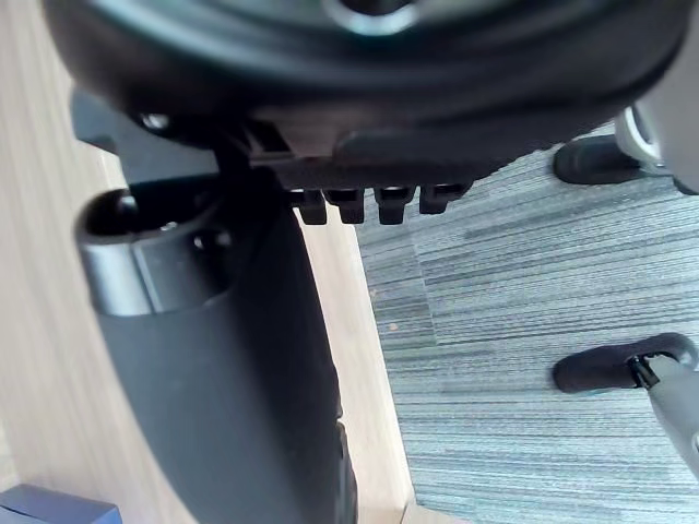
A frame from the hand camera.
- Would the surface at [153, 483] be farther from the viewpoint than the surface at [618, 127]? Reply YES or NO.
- YES
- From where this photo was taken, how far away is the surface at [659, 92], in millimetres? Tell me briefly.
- It's roughly 142 mm from the lens.
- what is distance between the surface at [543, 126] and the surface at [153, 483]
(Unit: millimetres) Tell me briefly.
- They're about 363 mm apart.
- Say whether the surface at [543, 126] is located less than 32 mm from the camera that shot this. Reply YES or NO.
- NO
